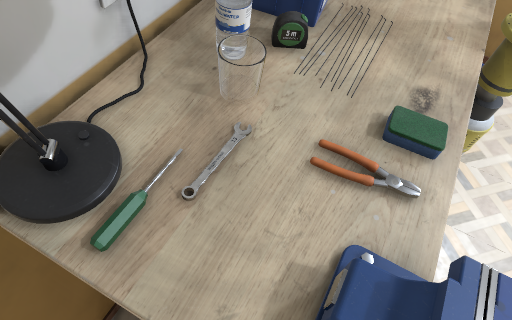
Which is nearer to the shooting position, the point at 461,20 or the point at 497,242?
the point at 461,20

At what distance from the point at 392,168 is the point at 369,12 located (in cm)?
45.4

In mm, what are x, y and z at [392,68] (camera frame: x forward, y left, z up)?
(714, -283, 190)

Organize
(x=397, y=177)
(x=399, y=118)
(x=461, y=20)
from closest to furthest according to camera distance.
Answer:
(x=397, y=177) → (x=399, y=118) → (x=461, y=20)

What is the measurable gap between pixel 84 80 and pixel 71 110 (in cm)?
6.4

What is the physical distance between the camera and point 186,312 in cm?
41.3

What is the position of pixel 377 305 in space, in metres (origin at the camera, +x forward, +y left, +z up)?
(0.367, -0.129, -0.155)

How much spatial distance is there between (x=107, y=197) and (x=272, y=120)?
291 mm

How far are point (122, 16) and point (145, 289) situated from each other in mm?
466

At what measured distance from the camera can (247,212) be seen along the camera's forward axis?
49.6 centimetres

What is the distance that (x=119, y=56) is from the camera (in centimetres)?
65.1

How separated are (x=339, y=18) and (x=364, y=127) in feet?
1.083

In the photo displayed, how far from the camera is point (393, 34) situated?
78.4 cm

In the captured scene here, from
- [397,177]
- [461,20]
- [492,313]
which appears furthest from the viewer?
[461,20]

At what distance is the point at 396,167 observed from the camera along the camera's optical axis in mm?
568

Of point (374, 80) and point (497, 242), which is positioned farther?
point (497, 242)

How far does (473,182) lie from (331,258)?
1.537 metres

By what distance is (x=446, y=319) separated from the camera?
0.315m

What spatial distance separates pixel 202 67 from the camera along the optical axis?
661 millimetres

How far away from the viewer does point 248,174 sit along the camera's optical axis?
533 mm

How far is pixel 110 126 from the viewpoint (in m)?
0.560

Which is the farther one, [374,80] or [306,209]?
[374,80]

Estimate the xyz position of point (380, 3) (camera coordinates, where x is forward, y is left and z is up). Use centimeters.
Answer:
(85.5, -30.9, 38.9)
